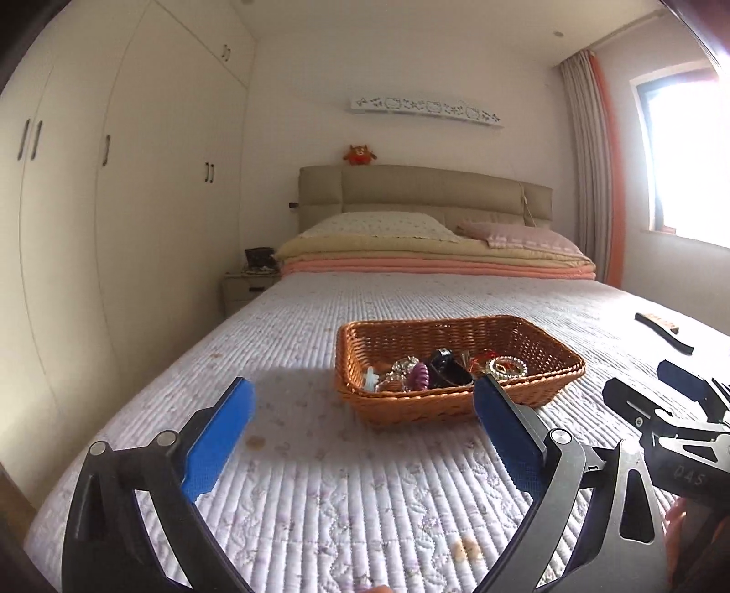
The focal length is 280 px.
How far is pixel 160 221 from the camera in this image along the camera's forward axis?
3.365 feet

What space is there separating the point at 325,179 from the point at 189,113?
38.93 inches

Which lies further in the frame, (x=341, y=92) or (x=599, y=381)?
(x=341, y=92)

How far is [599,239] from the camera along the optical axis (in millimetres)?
1614

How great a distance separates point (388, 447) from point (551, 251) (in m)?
1.48

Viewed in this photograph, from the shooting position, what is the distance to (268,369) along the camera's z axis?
1.252 feet

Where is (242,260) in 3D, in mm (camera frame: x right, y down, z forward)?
(-943, -322, 2001)

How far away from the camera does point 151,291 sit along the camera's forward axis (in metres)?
1.00

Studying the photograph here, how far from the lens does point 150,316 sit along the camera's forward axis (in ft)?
3.27

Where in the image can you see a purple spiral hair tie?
(420, 374)

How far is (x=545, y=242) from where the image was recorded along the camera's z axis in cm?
129.1

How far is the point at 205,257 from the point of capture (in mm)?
1478

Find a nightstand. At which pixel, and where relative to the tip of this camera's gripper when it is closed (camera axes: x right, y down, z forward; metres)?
(248,287), offset (-0.743, -0.131, 1.566)

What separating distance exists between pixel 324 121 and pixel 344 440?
6.889ft

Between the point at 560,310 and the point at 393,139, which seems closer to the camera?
the point at 560,310

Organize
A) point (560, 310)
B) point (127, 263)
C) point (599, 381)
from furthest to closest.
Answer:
point (127, 263), point (560, 310), point (599, 381)

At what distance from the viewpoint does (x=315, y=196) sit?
174.1 centimetres

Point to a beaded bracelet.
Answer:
[507,366]

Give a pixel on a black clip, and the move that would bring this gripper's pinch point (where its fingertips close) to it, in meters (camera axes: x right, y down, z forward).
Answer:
[449, 364], offset (0.099, 0.038, 0.183)

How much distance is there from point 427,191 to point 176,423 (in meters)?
1.83

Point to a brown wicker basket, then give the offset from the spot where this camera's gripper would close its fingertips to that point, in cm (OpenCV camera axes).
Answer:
(538, 364), offset (24.0, 5.1, 19.7)

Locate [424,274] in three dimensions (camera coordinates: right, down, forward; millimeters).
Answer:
(264, -122, 1211)
